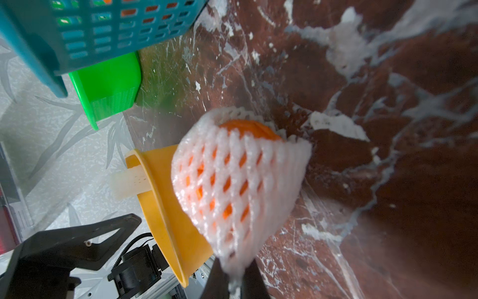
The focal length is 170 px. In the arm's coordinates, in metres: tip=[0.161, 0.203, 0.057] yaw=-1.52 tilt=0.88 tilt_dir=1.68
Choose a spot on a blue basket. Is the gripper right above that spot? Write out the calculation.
Blue basket: at (63, 35)
Spot straight below the gripper: (287, 202)
Error right in the picture ≈ -0.084 m
Error up in the picture ≈ 0.096 m
Picture right, in the arm's axes = (cos(yaw), sin(yaw)) = (cos(-1.52), sin(-1.52)) = (0.051, -0.999)
Picture up, in the arm's axes = (-sin(yaw), cos(yaw)) = (0.999, 0.051)
Move = error right * picture right + error up * picture up = -0.084 * (0.051, -0.999) + 0.096 * (0.999, 0.051) = (0.092, 0.089) m
Goal = tip + move = (0.161, 0.203) + (0.092, 0.089) = (0.253, 0.292) m
Distance to move = sqrt(0.092^2 + 0.089^2) = 0.128 m
Lined up (within 0.02 m)? 0.128 >= 0.02, so no
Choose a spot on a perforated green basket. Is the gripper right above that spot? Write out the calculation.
Perforated green basket: at (107, 83)
Spot straight below the gripper: (287, 202)
Error right in the picture ≈ -0.296 m
Error up in the picture ≈ 0.046 m
Picture right, in the arm's axes = (cos(yaw), sin(yaw)) = (cos(-1.52), sin(-1.52)) = (0.051, -0.999)
Picture up, in the arm's axes = (-sin(yaw), cos(yaw)) = (0.999, 0.051)
Move = error right * picture right + error up * picture up = -0.296 * (0.051, -0.999) + 0.046 * (0.999, 0.051) = (0.031, 0.298) m
Goal = tip + move = (0.161, 0.203) + (0.031, 0.298) = (0.192, 0.501) m
Distance to move = sqrt(0.031^2 + 0.298^2) = 0.300 m
Lined up (within 0.02 m)? 0.300 >= 0.02, so no
